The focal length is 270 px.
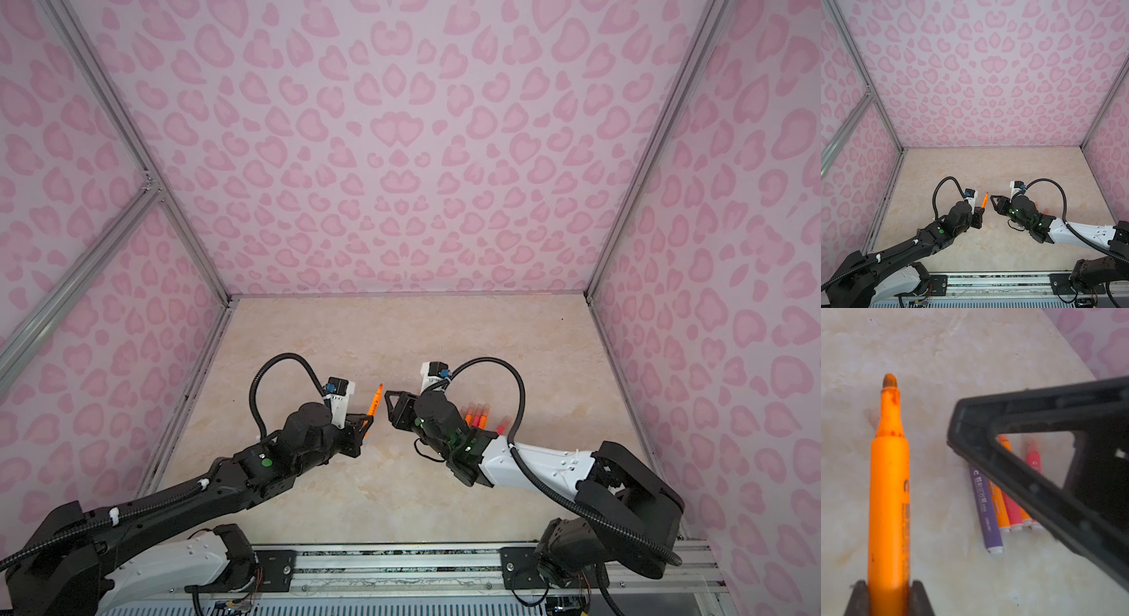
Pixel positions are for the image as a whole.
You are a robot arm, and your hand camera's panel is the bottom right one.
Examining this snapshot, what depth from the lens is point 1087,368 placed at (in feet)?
2.137

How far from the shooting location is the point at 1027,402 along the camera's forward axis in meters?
0.094

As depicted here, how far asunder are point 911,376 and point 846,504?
0.186m

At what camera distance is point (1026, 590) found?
0.310 metres

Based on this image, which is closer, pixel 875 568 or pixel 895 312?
pixel 875 568

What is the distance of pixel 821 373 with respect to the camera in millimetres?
257

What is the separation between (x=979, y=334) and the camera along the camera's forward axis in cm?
47.8

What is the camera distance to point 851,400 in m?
0.267

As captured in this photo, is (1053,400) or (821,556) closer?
(1053,400)

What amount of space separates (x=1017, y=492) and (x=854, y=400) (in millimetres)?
240

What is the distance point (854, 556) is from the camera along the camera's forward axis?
211 mm

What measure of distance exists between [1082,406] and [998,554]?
0.241 metres

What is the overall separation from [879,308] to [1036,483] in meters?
0.376

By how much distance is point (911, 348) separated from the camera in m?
0.362

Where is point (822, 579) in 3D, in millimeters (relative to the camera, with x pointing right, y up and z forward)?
(-117, -87, 189)

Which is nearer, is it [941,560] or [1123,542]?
[1123,542]

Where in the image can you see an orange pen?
(889, 504)

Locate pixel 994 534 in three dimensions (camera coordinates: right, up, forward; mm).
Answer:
(15, -69, 299)
